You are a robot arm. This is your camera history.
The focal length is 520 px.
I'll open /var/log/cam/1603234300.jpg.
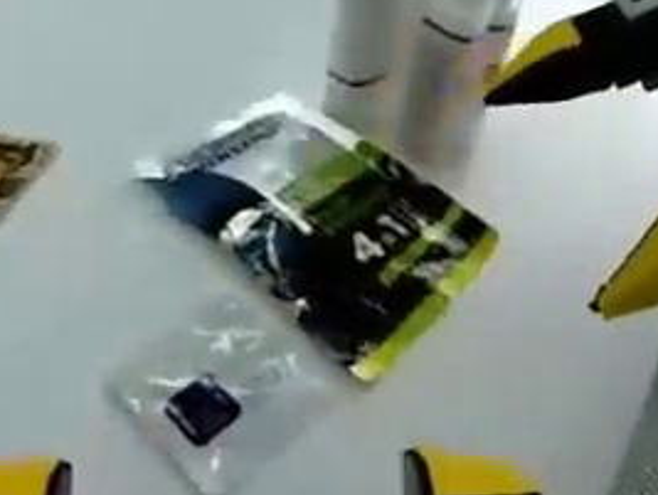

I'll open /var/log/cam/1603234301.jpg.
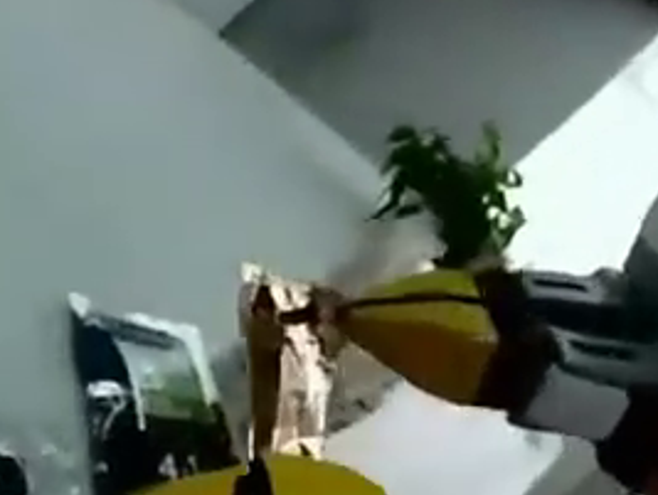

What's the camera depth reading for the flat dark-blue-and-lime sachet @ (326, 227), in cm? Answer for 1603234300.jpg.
The depth is 24.9 centimetres.

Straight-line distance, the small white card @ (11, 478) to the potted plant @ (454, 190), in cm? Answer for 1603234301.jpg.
It's about 98.2 centimetres.

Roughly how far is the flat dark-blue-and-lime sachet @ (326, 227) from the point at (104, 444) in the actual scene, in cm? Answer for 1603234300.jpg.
It's about 13.9 centimetres.

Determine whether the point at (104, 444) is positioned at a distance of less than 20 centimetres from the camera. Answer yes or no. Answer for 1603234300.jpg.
yes

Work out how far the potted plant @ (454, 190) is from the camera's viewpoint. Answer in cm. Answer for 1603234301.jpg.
106.0 centimetres.

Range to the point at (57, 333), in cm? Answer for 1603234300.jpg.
18.9 centimetres or so.

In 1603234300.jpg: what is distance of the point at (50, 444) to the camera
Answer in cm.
Roughly 16.0 centimetres.

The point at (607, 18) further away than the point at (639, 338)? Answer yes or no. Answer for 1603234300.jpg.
no

